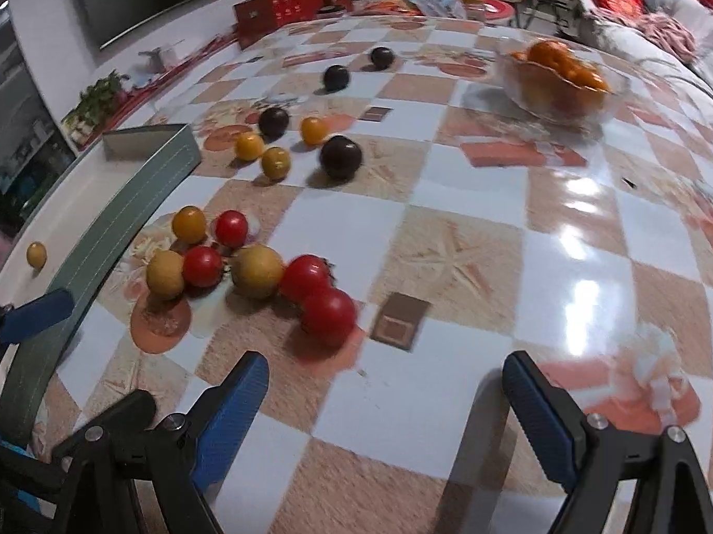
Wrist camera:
Measured in 3D, the distance from the red tomato near <330, 314> to the small brown card near <399, 321> is 32 millimeters.
The yellow fruit near <257, 267> lies at roughly 130 millimeters from the camera.
The small brown card near <399, 321> has a width of 19 millimeters.
Seen from the camera, the red tomato near <330, 314> lies at a depth of 117 millimeters.
The red tomato near <330, 314> is approximately 21 millimeters in width.
